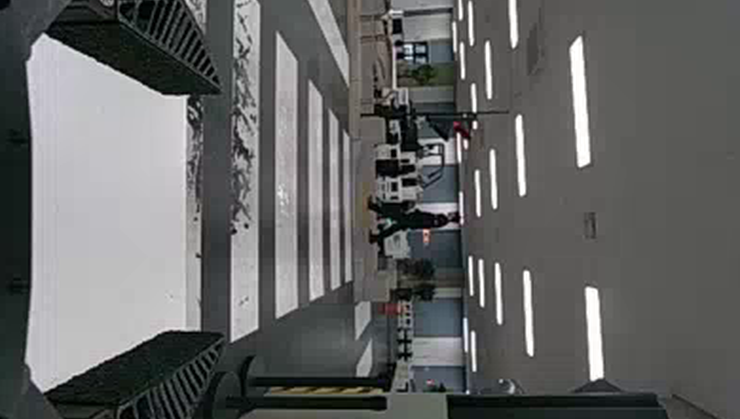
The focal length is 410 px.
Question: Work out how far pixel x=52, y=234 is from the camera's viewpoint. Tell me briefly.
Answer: Roughly 1.3ft from the viewpoint.

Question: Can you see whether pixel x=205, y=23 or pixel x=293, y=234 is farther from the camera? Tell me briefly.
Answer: Pixel x=293, y=234, by depth.

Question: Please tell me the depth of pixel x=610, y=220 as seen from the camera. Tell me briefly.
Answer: Around 11.3ft.

